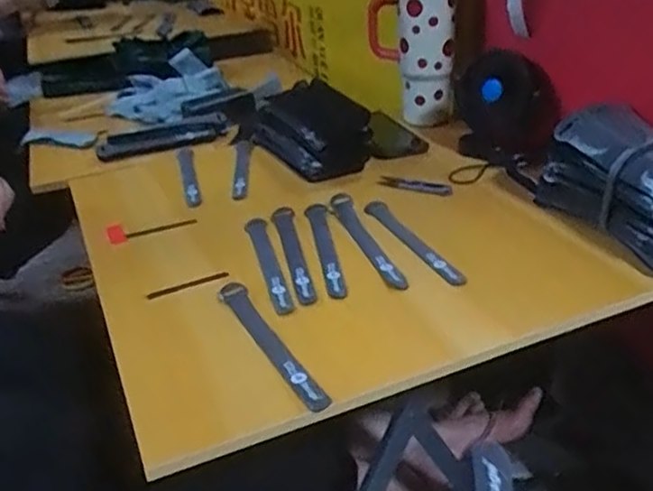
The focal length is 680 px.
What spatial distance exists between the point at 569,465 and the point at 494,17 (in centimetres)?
80.2

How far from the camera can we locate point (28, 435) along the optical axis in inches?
28.03

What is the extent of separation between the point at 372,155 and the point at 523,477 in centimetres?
55.9

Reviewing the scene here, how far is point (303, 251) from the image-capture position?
0.789 metres

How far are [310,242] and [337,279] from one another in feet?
0.330

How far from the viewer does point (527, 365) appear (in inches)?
46.31

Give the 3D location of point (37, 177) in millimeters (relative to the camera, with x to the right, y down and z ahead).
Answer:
(-553, -130, 1310)

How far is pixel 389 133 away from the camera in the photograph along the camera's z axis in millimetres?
1438

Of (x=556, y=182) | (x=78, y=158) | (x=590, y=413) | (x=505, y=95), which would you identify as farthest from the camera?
(x=78, y=158)

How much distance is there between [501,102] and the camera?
1069 mm

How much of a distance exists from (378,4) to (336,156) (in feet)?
1.416

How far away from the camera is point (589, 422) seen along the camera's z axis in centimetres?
121.5

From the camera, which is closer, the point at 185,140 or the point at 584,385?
the point at 584,385

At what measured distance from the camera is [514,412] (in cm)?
104.9

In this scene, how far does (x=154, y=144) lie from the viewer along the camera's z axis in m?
1.414

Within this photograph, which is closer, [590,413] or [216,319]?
[216,319]

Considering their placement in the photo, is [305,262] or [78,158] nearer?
[305,262]

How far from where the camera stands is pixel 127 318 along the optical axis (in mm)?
719

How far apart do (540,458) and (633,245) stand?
612mm

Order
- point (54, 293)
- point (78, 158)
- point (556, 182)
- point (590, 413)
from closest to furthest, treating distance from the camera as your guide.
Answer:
point (556, 182)
point (590, 413)
point (78, 158)
point (54, 293)

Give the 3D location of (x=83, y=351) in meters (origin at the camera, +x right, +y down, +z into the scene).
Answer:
(-0.263, 0.115, 0.740)

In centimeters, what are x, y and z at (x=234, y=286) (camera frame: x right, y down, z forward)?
(-9.6, 4.3, 72.0)

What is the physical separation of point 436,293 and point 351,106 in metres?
0.427
